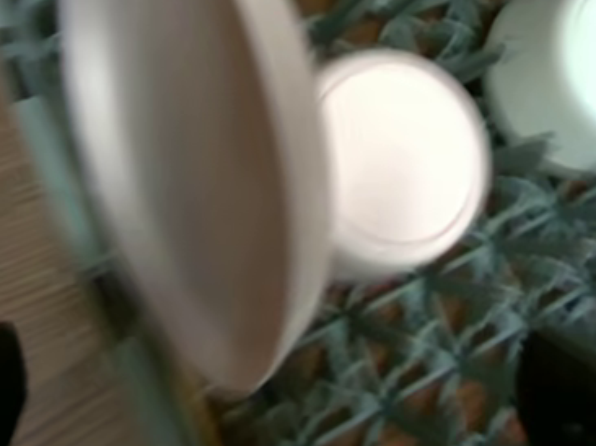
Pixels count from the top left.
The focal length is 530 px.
Operator: Along the gripper's pointing direction, how far is the fingertip plane from the large plate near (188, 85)? No need to be exact. Use a full sentence.
Robot: The along-axis distance from the fingertips to the large plate works out to 106 millimetres.
Operator: Along the gripper's own up/down axis, how far is the grey dish rack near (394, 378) from the gripper's pointing line? No need to be exact. Use a full sentence.
Robot: The up/down offset of the grey dish rack from the tool axis, in the end effector's frame, is 169 millimetres down.
Operator: Looking at the image, how far left or right of the fingertips is the large plate? No need to be exact. Use a full sentence.
Robot: The sideways correction needed to align the end effector with the large plate is 29 millimetres left.
Operator: Which way, up or down in its own camera frame, should the end effector shift to point directly at the large plate? Use a full sentence.
Robot: For the jaws to point directly at the large plate, the camera frame direction is up.
Operator: Before grasping the grey dish rack, does the gripper need to go left? Return a boolean.
Robot: False
Operator: Measured only along the gripper's pointing direction, how far away from the fingertips is the grey dish rack? No need to be exact. Use a full sentence.
Robot: The fingertips would draw even with the grey dish rack after a forward move of 151 millimetres.
